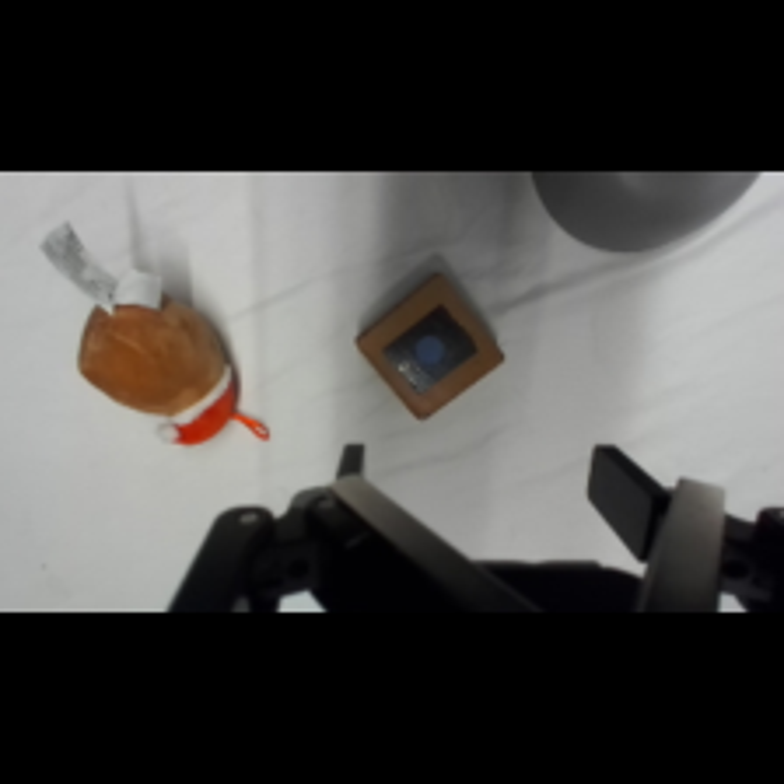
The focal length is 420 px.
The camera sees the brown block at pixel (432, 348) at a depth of 13.3 inches.
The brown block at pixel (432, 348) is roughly 3.3 inches across.
